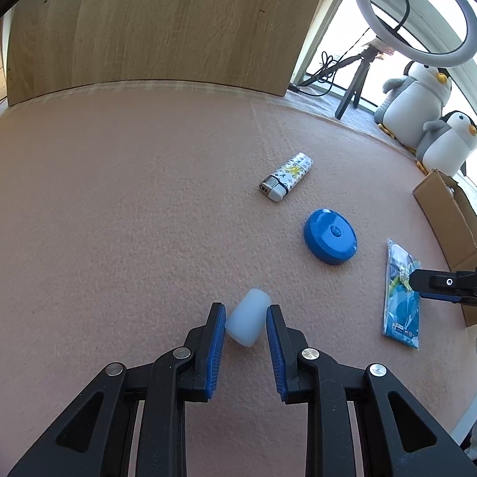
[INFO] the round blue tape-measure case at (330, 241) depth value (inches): 6.7
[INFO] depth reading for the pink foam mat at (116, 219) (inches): 5.7
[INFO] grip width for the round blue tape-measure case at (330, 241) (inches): 1.9
